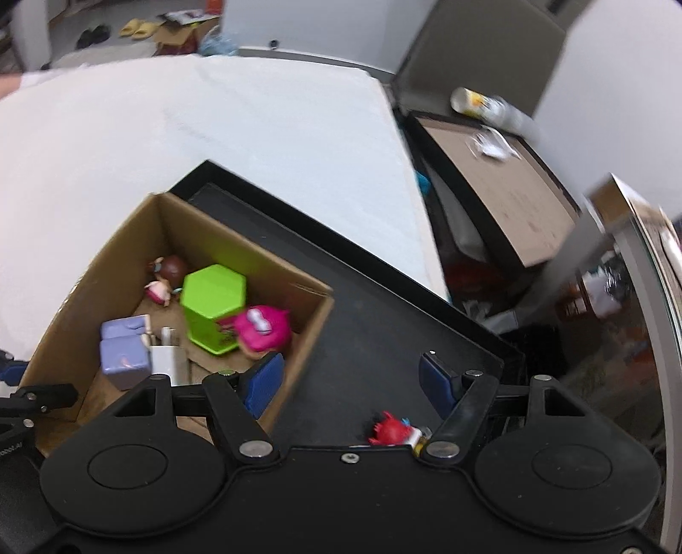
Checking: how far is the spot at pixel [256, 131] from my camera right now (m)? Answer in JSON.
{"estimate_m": 0.395}
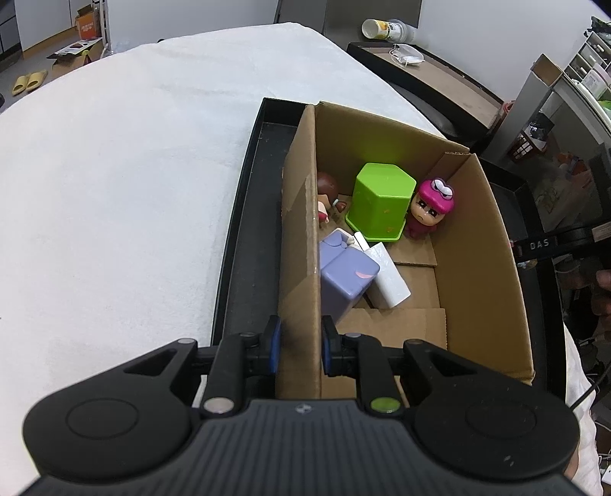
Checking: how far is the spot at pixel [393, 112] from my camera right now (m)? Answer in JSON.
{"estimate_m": 0.391}
